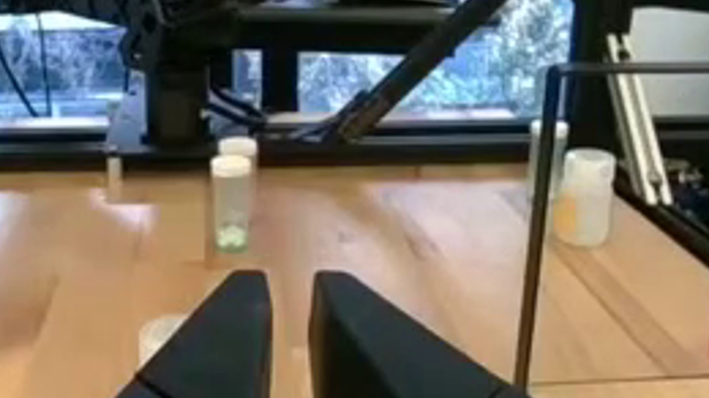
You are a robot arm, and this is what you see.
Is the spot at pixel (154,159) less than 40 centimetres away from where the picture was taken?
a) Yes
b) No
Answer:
b
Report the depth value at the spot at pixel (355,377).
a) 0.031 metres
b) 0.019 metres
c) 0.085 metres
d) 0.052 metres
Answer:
c
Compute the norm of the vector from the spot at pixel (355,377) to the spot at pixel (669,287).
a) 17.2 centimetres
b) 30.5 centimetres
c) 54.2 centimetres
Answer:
c
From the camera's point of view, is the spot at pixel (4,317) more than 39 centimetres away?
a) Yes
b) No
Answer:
a
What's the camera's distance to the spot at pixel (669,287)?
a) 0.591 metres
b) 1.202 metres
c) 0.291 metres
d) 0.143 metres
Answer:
a
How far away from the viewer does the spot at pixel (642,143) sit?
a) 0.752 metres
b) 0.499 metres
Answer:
a
